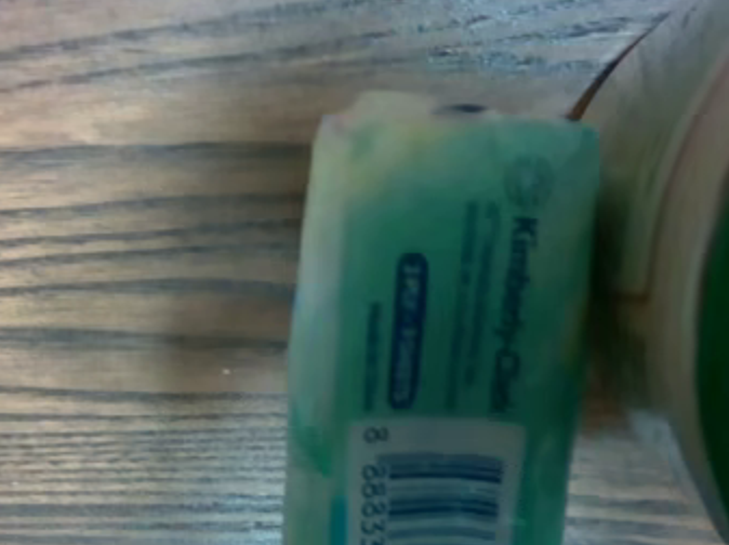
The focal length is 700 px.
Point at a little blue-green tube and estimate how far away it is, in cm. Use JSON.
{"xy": [444, 269], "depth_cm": 5.9}
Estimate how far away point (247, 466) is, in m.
0.125
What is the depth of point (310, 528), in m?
0.065
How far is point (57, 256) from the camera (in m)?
0.118
